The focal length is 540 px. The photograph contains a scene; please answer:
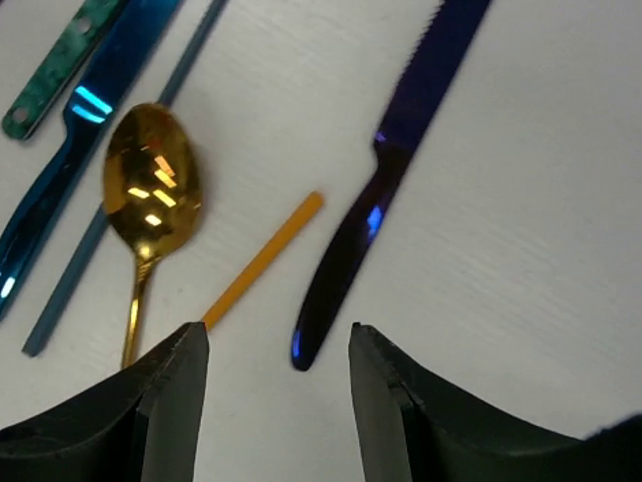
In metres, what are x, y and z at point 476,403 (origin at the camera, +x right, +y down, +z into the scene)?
(0.025, 0.026, 0.089)

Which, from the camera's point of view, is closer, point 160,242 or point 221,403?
point 160,242

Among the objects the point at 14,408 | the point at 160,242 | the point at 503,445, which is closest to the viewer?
the point at 503,445

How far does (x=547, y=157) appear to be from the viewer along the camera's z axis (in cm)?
23.0

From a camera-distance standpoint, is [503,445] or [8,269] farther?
[8,269]

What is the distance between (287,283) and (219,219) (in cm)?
4.0

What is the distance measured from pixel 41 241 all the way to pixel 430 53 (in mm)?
183

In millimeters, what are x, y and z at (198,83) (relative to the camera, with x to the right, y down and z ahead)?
(-51, -66, 224)

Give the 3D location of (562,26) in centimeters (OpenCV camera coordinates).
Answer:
(9.5, -8.5, 22.4)

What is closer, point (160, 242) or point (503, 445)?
point (503, 445)

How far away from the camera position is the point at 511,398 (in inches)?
9.48

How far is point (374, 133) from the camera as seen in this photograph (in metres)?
0.226

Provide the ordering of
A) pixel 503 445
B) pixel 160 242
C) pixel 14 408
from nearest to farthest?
pixel 503 445 < pixel 160 242 < pixel 14 408

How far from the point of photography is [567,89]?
22.7cm

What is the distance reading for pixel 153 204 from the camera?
8.05 inches

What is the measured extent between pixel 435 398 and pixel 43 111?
0.204 m

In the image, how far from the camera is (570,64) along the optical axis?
22.6 centimetres

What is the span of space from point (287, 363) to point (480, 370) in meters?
0.084

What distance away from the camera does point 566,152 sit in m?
0.229

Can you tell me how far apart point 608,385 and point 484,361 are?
0.180ft

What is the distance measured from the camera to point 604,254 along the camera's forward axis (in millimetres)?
234

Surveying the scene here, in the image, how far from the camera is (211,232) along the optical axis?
231 mm
